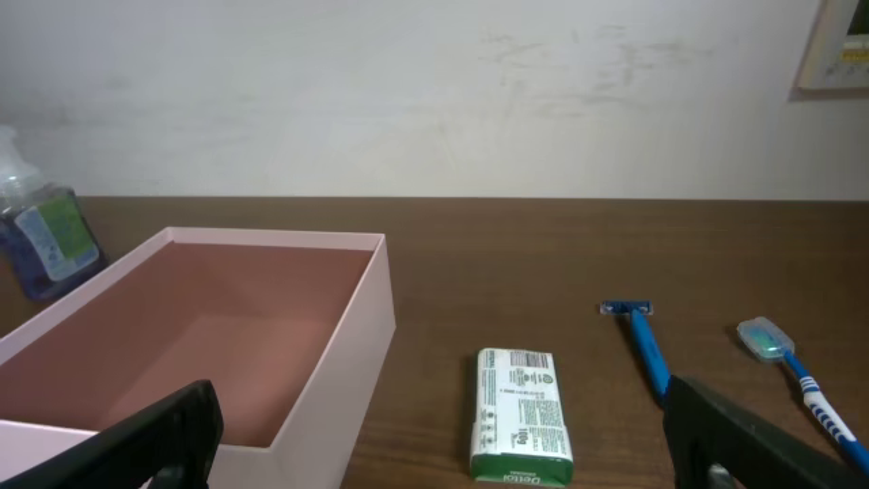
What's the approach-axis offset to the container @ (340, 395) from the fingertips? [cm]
12.2 cm
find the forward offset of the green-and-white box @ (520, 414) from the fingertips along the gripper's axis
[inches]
5.0 in
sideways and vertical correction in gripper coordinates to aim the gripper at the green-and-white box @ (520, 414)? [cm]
Right 5.3 cm, then down 13.2 cm
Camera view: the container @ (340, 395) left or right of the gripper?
Left
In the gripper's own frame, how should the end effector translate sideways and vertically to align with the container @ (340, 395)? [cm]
Left 5.3 cm, then down 11.4 cm
